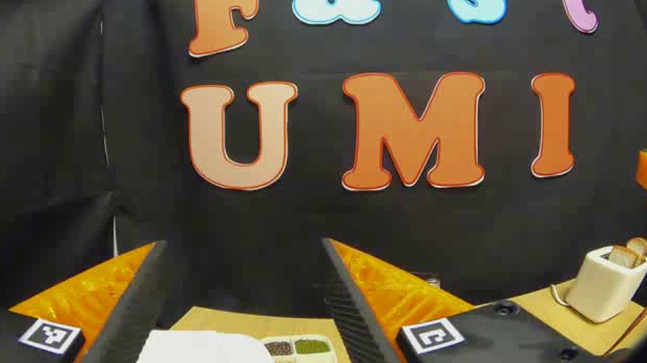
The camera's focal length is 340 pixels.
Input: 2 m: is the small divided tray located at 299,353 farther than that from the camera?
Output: no
